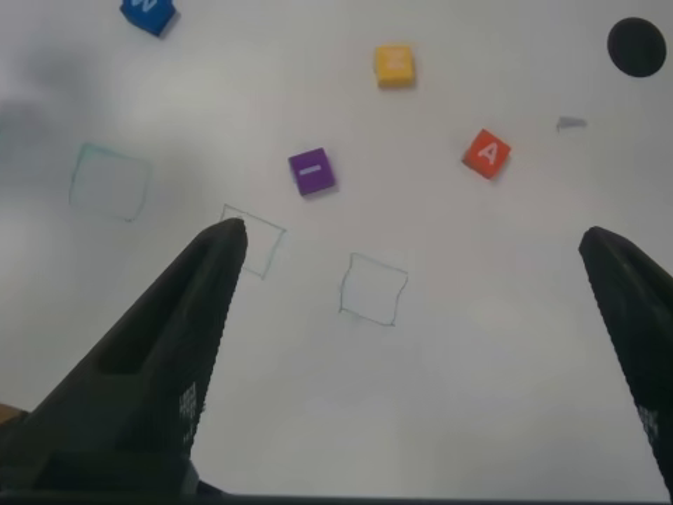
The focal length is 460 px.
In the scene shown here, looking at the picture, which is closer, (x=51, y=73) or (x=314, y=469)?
(x=314, y=469)

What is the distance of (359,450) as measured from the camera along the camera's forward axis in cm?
36.3

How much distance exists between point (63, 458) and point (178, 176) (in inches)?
13.38

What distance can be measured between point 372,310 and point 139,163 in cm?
22.4

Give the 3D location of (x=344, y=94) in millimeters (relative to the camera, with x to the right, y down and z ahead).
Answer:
(8, -136, 394)

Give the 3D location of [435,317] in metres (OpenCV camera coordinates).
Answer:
(0.084, 0.055, 0.375)

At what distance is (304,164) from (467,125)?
14.8 centimetres

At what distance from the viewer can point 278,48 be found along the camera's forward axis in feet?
1.304

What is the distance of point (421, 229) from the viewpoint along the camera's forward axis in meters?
0.383

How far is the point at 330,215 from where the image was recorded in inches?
15.07

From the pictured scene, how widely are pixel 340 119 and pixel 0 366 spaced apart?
1.074 ft

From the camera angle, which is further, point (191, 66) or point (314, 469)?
point (191, 66)

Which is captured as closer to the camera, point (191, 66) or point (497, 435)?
point (497, 435)

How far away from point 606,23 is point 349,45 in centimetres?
24.4

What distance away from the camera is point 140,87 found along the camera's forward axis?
392 millimetres

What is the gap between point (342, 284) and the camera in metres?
0.377

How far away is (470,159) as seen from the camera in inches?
14.88

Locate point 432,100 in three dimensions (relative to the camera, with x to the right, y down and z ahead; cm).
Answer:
(8.5, -13.4, 39.5)

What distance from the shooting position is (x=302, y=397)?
36.7 cm

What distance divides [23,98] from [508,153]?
1.311 feet

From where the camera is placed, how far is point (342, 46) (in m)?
0.398
